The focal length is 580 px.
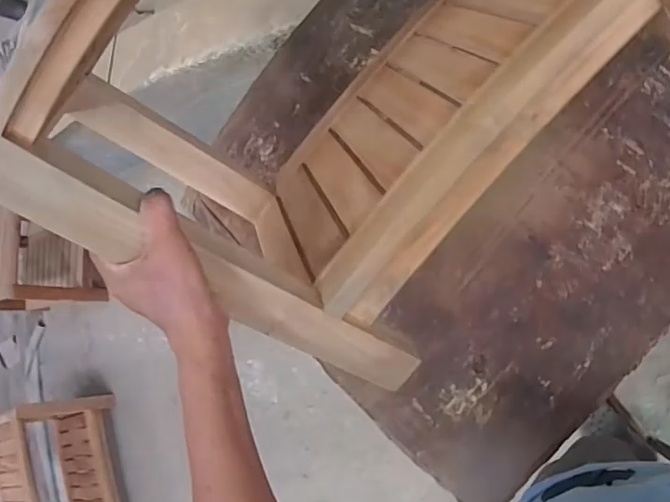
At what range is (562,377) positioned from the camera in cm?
62.6

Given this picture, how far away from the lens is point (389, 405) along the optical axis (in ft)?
2.405

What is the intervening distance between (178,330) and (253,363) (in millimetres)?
1245

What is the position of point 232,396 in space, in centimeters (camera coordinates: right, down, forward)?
(-7.7, 10.2, 40.4)

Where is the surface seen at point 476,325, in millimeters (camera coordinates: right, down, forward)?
(176, 93, 696)

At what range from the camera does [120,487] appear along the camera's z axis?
1827 mm

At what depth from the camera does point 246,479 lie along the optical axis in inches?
14.35

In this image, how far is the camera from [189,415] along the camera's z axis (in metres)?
0.384

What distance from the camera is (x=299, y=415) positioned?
4.978 ft

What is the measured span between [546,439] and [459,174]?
362mm

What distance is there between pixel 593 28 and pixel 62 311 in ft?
7.415

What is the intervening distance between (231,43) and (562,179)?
2.768 feet

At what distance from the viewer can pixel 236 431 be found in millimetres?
385

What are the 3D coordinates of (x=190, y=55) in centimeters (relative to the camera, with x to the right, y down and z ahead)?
(-35.9, -46.1, 127.2)

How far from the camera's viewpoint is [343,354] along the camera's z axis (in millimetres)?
515

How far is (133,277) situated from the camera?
0.412 meters
